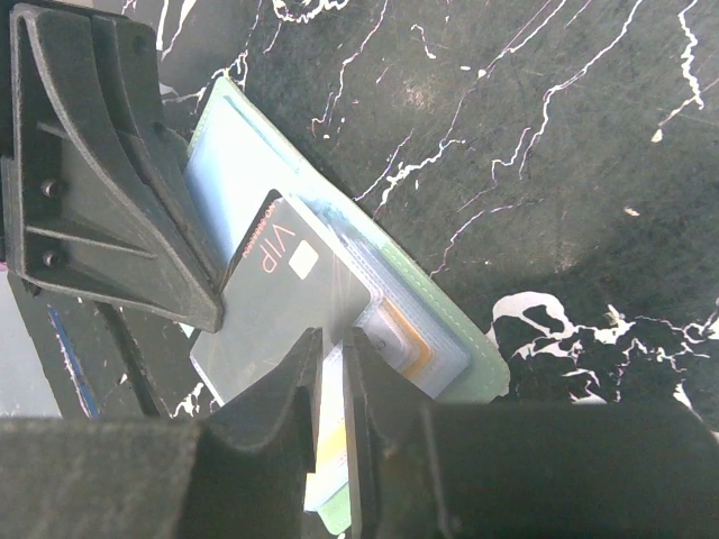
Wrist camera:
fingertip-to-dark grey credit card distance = 1.0 in.
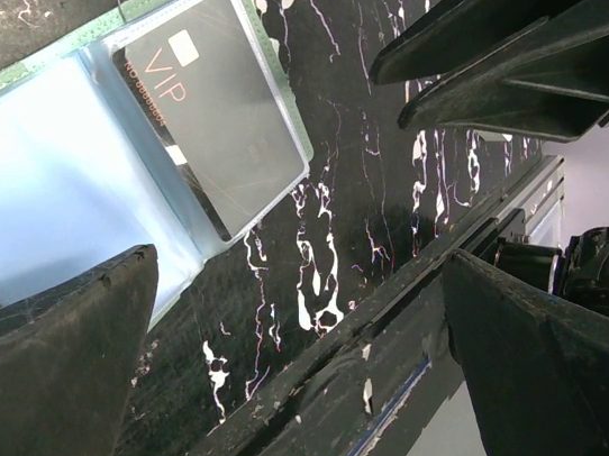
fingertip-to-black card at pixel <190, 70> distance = 3.2 in.
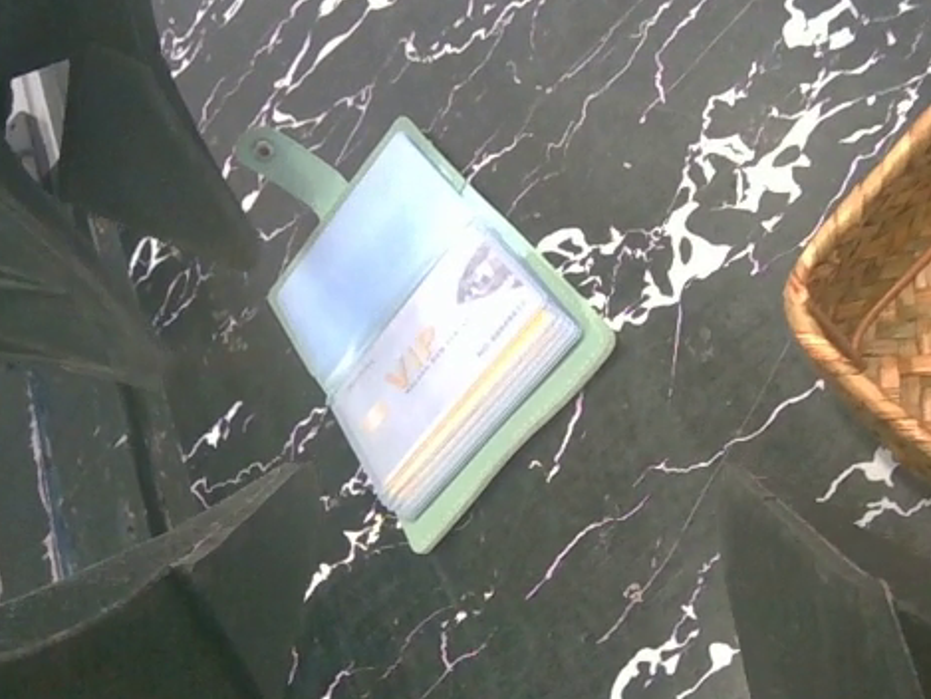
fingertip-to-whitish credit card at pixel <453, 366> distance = 6.1 in.
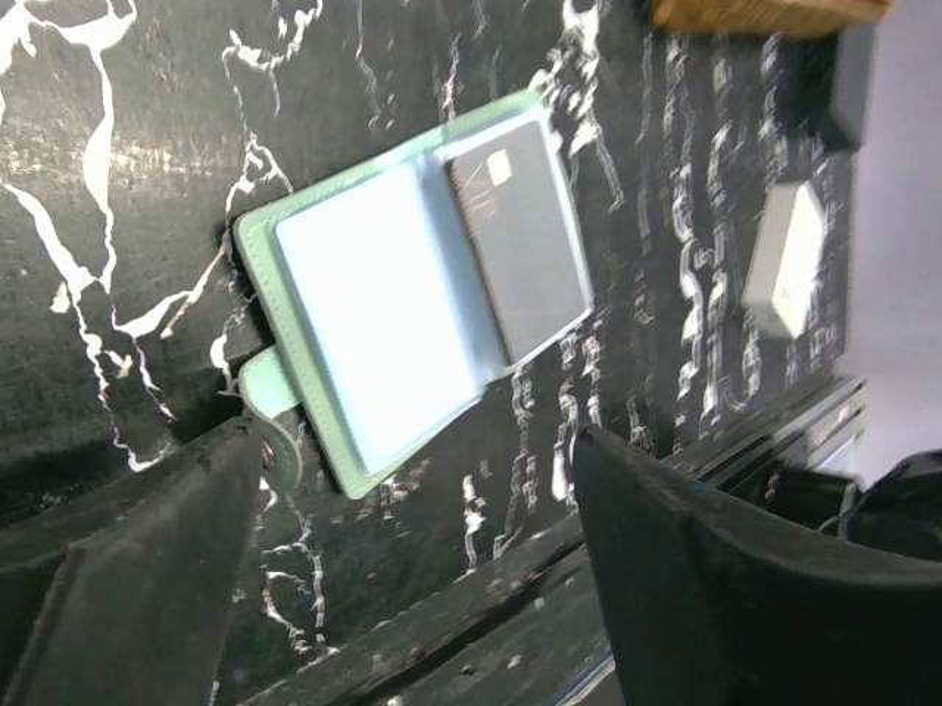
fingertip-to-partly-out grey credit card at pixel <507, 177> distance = 5.3 in.
